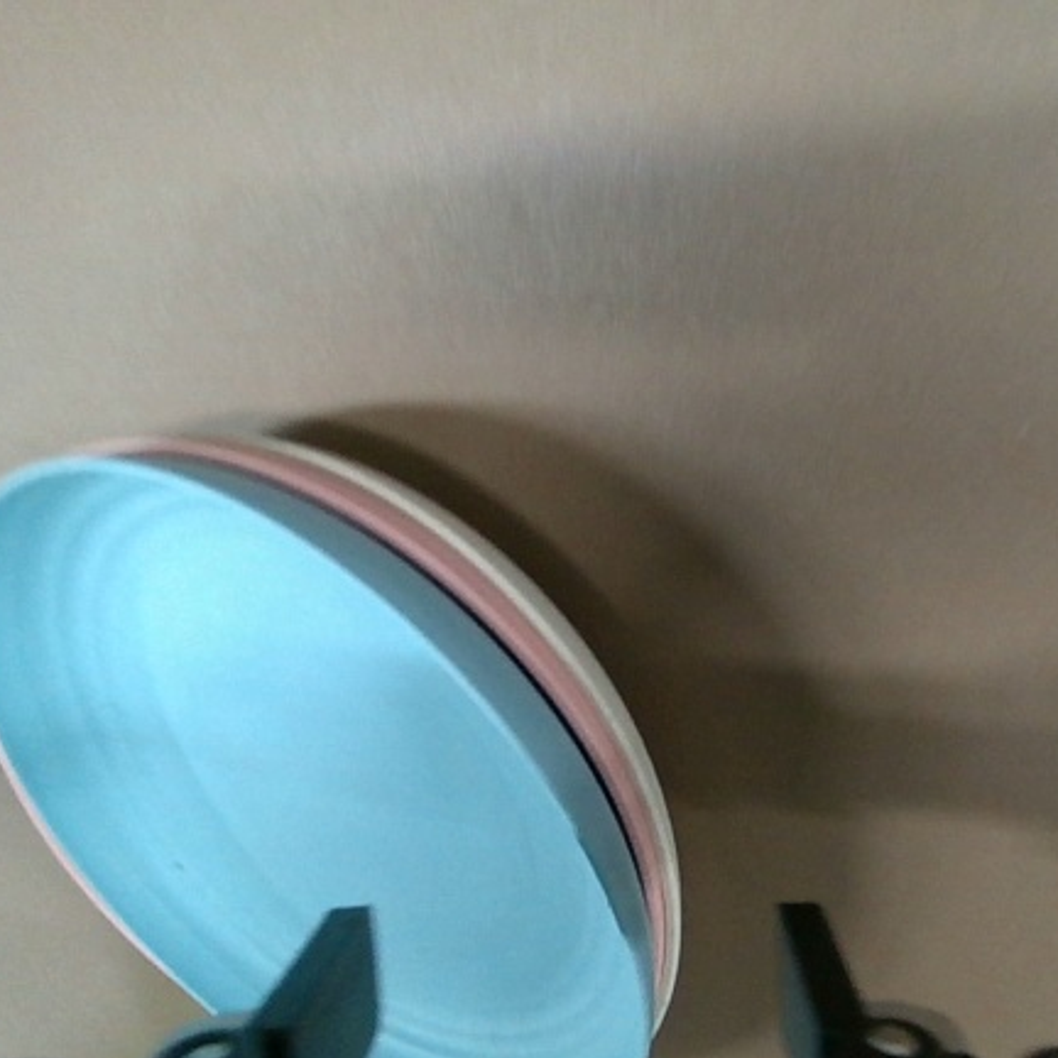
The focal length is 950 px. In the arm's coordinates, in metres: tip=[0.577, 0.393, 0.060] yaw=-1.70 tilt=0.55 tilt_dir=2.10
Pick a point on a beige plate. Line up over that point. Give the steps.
Beige plate: pixel (664, 885)
Going straight down, the gripper lands at: (632, 857)
Error right in the image ≈ 0.005 m
Error up in the image ≈ -0.008 m
Image right, in the arm's axes = (cos(yaw), sin(yaw)) = (cos(-1.70), sin(-1.70)) = (-0.129, -0.992)
Image up, in the arm's axes = (-sin(yaw), cos(yaw)) = (0.992, -0.129)
Move = error right × image right + error up × image up = 0.005 × (-0.129, -0.992) + (-0.008) × (0.992, -0.129) = (-0.009, -0.004) m
Target = tip + move = (0.577, 0.393) + (-0.009, -0.004) = (0.568, 0.389) m
Length of the move = √((-0.009)² + (-0.004)²) = 0.010 m
Lined up to begin with (within 0.02 m)? 0.010 < 0.02, so yes
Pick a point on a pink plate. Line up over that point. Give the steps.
Pink plate: pixel (437, 547)
Going straight down, the gripper lands at: (632, 857)
Error right in the image ≈ -0.034 m
Error up in the image ≈ 0.060 m
Image right, in the arm's axes = (cos(yaw), sin(yaw)) = (cos(-1.70), sin(-1.70)) = (-0.129, -0.992)
Image up, in the arm's axes = (-sin(yaw), cos(yaw)) = (0.992, -0.129)
Move = error right × image right + error up × image up = -0.034 × (-0.129, -0.992) + 0.060 × (0.992, -0.129) = (0.064, 0.026) m
Target = tip + move = (0.577, 0.393) + (0.064, 0.026) = (0.641, 0.419) m
Length of the move = √(0.064² + 0.026²) = 0.069 m
Lined up to begin with (within 0.02 m)? 0.069 ≥ 0.02, so no
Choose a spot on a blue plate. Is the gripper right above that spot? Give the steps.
Blue plate: pixel (292, 809)
Going straight down, the gripper lands at: (632, 857)
Error right in the image ≈ -0.106 m
Error up in the image ≈ -0.035 m (measured parallel to the ground, though from here the point appears above the landing spot)
Image right, in the arm's axes = (cos(yaw), sin(yaw)) = (cos(-1.70), sin(-1.70)) = (-0.129, -0.992)
Image up, in the arm's axes = (-sin(yaw), cos(yaw)) = (0.992, -0.129)
Move = error right × image right + error up × image up = -0.106 × (-0.129, -0.992) + (-0.035) × (0.992, -0.129) = (-0.021, 0.110) m
Target = tip + move = (0.577, 0.393) + (-0.021, 0.110) = (0.556, 0.503) m
Length of the move = √((-0.021)² + 0.110²) = 0.112 m
Lined up (within 0.02 m)? 0.112 ≥ 0.02, so no
